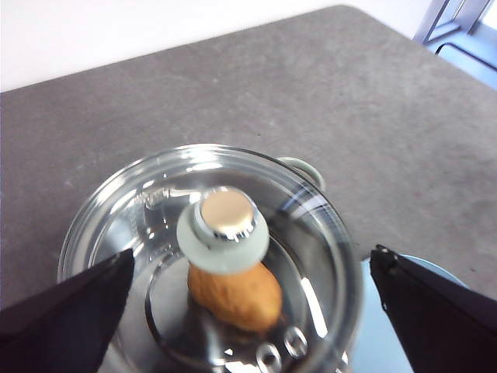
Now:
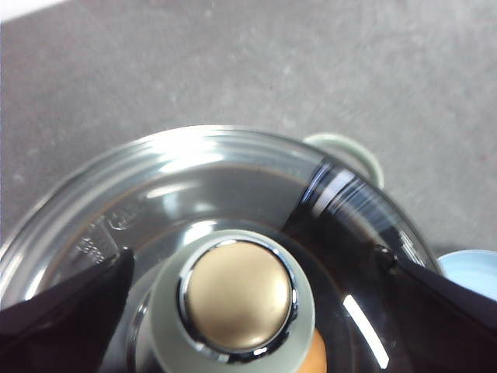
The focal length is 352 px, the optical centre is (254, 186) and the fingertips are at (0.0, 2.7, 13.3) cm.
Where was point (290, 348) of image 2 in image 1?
[252, 245]
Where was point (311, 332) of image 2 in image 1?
[264, 243]
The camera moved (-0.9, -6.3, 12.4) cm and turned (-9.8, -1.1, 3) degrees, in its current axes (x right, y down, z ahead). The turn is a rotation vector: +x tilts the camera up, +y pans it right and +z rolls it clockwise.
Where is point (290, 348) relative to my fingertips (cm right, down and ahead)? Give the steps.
Match in image 1: (252, 245)
Lens distortion: small
Corrected for the turn = (252, 245) rotated by (9.8, 1.1, -3) degrees = (260, 184)
Shift in y = 184 - 348 = -164 px
Pixels from centre = 184 - 186 = -2 px
Depth = (focal length · move down - pixels from centre · move ahead) / shift = (352 · (-6.3) - (-2) · 12.4) / (-164) = (-2217.6 - (-24.8)) / (-164) = -2192.8 / (-164) = 13.4 cm
Right of the camera = (x - centre x) · depth / focal length = (290 - 254) · 13.4 / 352 = 1.4 cm
Down from the camera = (y - centre y) · depth / focal length = (348 - 186) · 13.4 / 352 = 6.2 cm
From the fingertips = (right, down, depth) - fingertips = (1.4, 6.2, 13.4) - (0.0, 2.7, 13.3) = (1.4, 3.5, 0.1) cm
Between the fingers? no
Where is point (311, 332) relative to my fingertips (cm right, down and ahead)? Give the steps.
Match in image 1: (264, 243)
Lens distortion: small
Corrected for the turn = (264, 243) rotated by (9.8, 1.1, -3) degrees = (272, 182)
Shift in y = 182 - 332 = -150 px
Pixels from centre = 182 - 186 = -4 px
Depth = (focal length · move down - pixels from centre · move ahead) / shift = (352 · (-6.3) - (-4) · 12.4) / (-150) = (-2217.6 - (-49.6)) / (-150) = -2168 / (-150) = 14.5 cm
Right of the camera = (x - centre x) · depth / focal length = (311 - 254) · 14.5 / 352 = 2.3 cm
Down from the camera = (y - centre y) · depth / focal length = (332 - 186) · 14.5 / 352 = 6.0 cm
From the fingertips = (right, down, depth) - fingertips = (2.3, 6.0, 14.5) - (0.0, 2.7, 13.3) = (2.3, 3.3, 1.2) cm
Between the fingers? no
